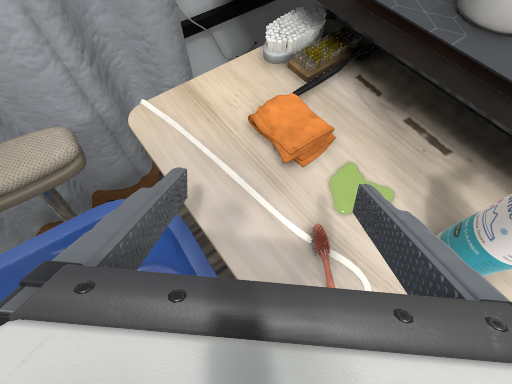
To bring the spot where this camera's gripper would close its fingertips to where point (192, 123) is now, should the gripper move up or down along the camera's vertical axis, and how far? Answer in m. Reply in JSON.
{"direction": "up", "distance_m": 0.094}

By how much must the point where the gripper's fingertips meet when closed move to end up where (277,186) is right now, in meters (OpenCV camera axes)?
(0.015, -0.006, 0.125)

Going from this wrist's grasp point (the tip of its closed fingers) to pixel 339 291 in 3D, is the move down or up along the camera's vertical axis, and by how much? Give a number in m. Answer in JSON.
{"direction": "down", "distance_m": 0.029}

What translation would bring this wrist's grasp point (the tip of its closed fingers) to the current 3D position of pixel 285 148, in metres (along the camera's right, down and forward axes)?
(0.026, -0.054, 0.136)

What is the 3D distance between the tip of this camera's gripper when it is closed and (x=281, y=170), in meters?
0.140

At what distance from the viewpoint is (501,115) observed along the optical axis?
278 mm

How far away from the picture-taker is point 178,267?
422mm

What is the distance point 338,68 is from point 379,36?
0.088 metres

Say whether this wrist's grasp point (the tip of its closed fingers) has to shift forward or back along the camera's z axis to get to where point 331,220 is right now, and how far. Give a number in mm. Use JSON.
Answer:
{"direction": "forward", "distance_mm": 106}

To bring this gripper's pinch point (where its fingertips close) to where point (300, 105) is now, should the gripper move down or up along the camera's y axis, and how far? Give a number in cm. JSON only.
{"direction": "up", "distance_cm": 12.0}

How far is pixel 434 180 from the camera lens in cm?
34.1

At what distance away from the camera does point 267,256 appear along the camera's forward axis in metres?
0.293

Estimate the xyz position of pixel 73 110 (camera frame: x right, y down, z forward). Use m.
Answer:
(-0.392, -0.175, 0.582)

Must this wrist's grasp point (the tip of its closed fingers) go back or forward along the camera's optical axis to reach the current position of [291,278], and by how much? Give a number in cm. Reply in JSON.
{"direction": "forward", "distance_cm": 7.5}

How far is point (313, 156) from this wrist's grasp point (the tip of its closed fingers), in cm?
16.3

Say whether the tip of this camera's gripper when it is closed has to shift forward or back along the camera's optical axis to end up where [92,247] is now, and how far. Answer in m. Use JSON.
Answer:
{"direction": "back", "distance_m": 0.105}

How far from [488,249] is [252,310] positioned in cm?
25.8

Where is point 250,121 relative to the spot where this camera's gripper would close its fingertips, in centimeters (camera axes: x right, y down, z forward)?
(-1.9, -9.6, 16.4)

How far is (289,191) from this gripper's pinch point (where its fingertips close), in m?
0.126

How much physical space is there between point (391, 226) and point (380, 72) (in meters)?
0.373
